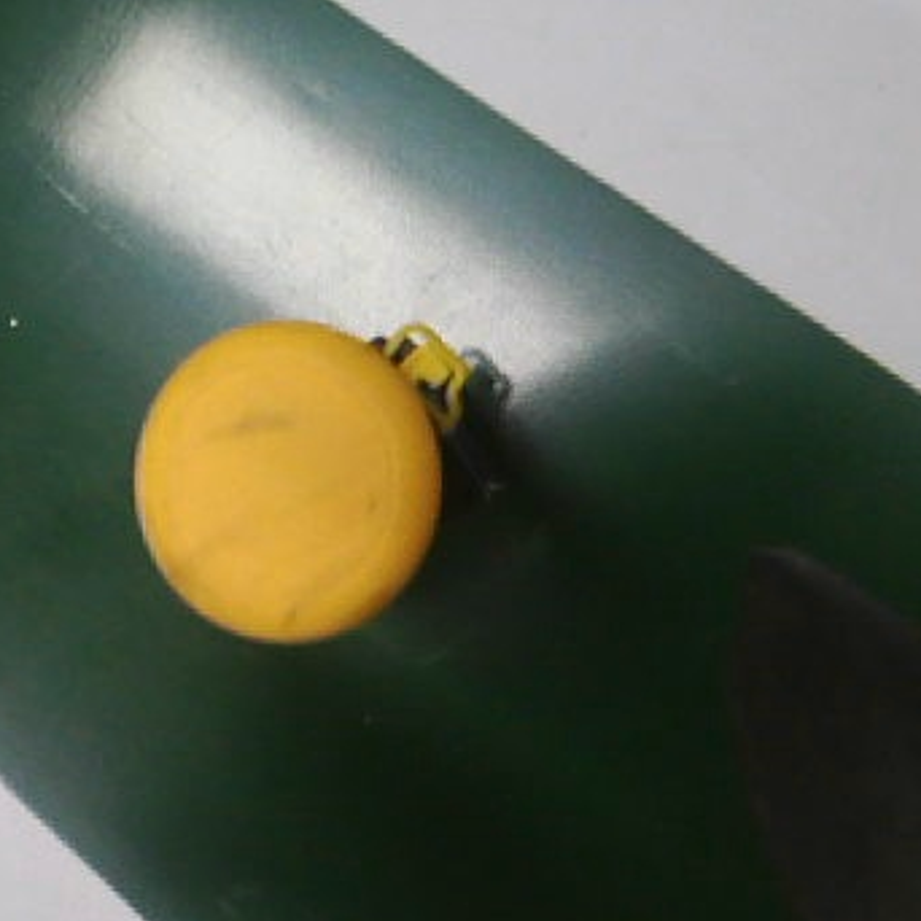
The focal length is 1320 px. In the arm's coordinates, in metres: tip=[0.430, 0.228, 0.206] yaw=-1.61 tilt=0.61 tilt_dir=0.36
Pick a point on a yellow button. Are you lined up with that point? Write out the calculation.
Yellow button: at (289, 464)
Where the gripper would land if lowered vertically: (456, 621)
Error right in the picture ≈ -0.009 m
Error up in the picture ≈ 0.022 m
Picture right, in the arm's axes = (cos(yaw), sin(yaw)) = (cos(-1.61), sin(-1.61)) = (-0.039, -0.999)
Picture up, in the arm's axes = (-sin(yaw), cos(yaw)) = (0.999, -0.039)
Move = error right · picture right + error up · picture up = -0.009 · (-0.039, -0.999) + 0.022 · (0.999, -0.039) = (0.022, 0.008) m
Goal = tip + move = (0.430, 0.228) + (0.022, 0.008) = (0.452, 0.236) m
Distance to move = √(0.022² + 0.008²) = 0.023 m
Lined up (within 0.02 m)? 0.023 ≥ 0.02, so no
